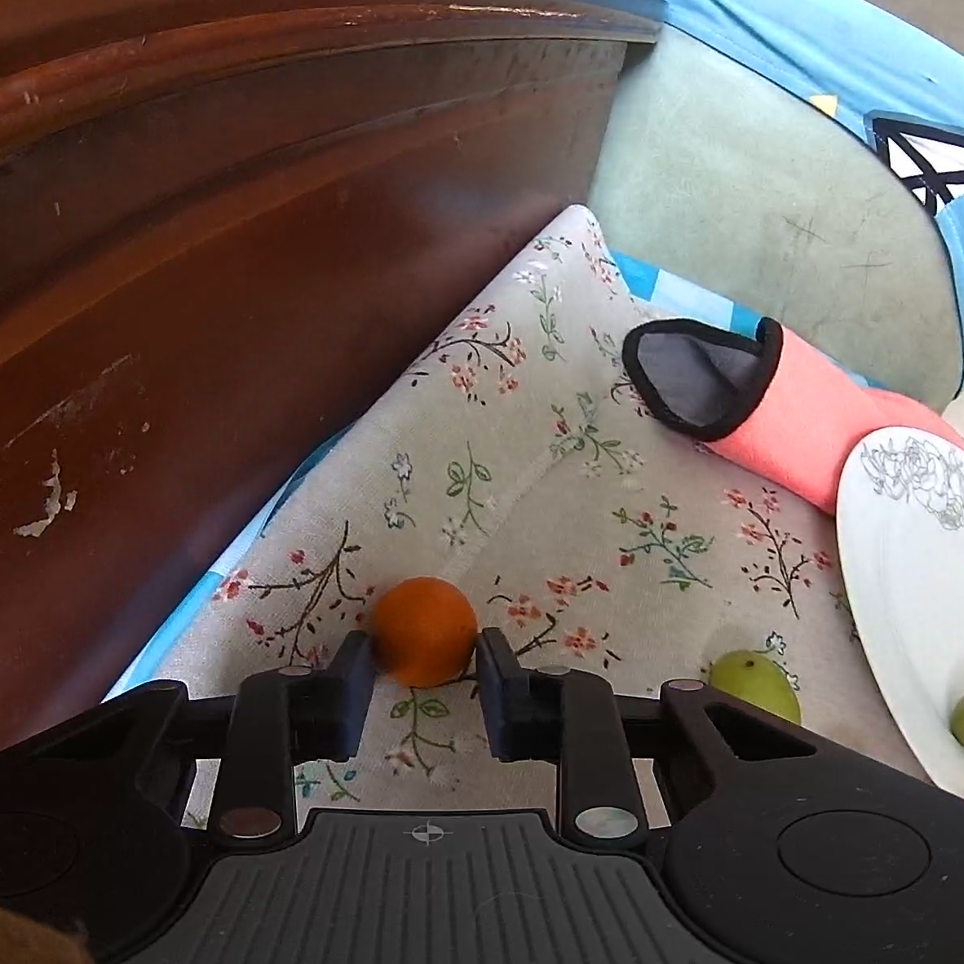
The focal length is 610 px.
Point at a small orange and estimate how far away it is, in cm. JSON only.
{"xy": [422, 625], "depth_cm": 14.0}
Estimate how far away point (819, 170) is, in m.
0.281
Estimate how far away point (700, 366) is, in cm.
26.9
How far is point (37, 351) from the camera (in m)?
0.083
